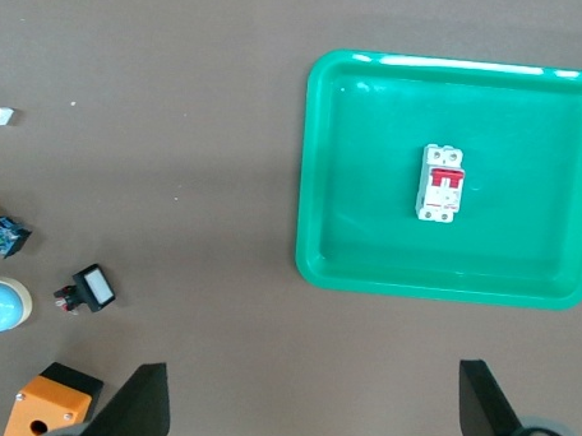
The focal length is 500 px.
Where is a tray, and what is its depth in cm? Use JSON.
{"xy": [535, 130], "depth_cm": 54.5}
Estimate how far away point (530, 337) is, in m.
0.59
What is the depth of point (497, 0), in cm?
52.1
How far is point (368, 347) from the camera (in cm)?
59.9
